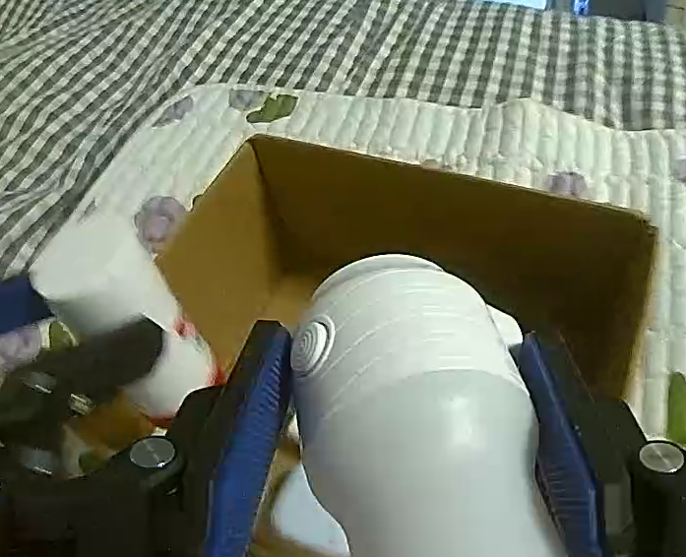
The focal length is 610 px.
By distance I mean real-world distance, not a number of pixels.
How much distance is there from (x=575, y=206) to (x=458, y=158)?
173 mm

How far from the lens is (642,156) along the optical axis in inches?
15.71

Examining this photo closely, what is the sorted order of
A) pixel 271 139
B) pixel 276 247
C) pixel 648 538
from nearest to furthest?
pixel 648 538 → pixel 271 139 → pixel 276 247

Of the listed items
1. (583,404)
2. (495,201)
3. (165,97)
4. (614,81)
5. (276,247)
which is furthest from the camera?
(165,97)

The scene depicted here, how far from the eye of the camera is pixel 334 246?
37.7cm

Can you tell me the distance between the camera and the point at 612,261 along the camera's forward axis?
0.285 m

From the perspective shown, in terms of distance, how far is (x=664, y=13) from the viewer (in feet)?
4.787

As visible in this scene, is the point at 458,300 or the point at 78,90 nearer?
the point at 458,300

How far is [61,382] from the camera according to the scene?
0.451 feet

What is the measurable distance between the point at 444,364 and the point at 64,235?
135 millimetres

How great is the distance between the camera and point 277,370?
0.114 m

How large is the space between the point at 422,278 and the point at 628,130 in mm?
394

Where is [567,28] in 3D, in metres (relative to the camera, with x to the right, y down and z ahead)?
(0.212, -0.235, 0.513)

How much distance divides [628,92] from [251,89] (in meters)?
0.326

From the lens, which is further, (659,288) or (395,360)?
(659,288)

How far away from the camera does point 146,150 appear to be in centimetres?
46.7

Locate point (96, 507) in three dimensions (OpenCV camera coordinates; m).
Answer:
(-0.033, 0.032, 0.074)

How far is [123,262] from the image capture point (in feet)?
0.550

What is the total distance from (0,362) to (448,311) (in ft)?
1.092

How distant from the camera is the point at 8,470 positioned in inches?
4.42

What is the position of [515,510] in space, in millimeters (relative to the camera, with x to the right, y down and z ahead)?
(25, 36, 85)

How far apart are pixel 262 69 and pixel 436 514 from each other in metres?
0.508

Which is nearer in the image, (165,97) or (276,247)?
(276,247)
